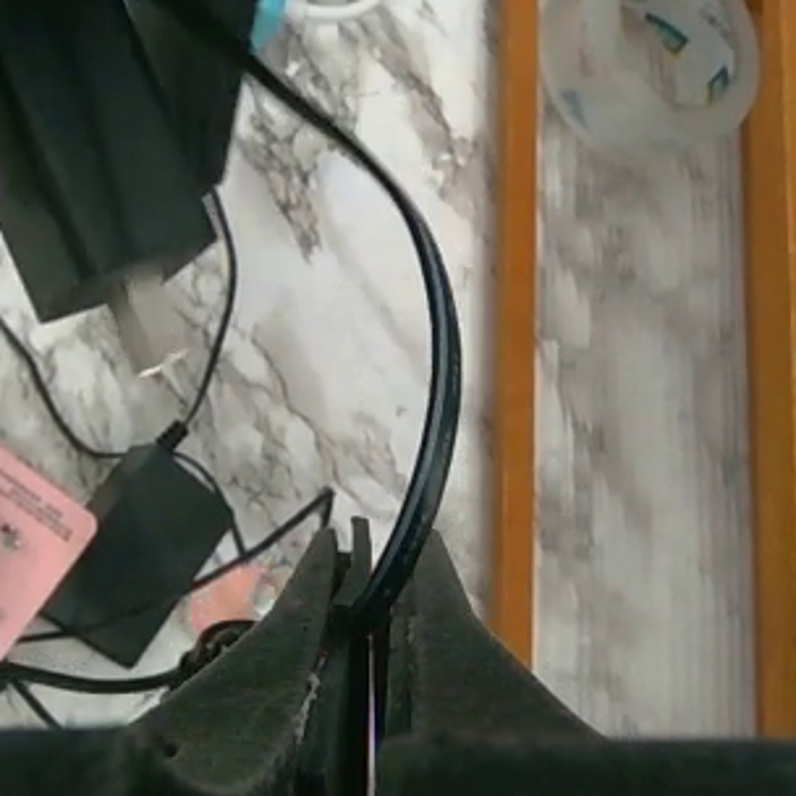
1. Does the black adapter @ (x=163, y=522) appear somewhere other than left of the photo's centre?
no
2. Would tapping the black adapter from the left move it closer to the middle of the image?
yes
